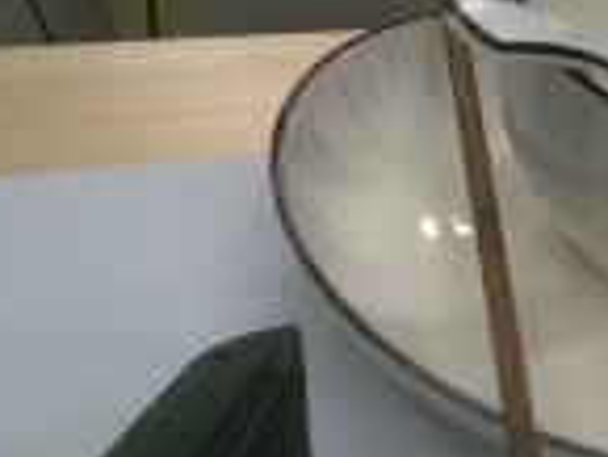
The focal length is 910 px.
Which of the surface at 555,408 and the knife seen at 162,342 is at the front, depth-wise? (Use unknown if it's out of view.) unknown
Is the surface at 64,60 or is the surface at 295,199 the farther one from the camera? The surface at 64,60.
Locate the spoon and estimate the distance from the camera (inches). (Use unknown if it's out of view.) 534,31, 6 inches
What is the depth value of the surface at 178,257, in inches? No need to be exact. 9 inches.
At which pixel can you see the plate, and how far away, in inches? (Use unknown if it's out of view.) 413,207, 10 inches
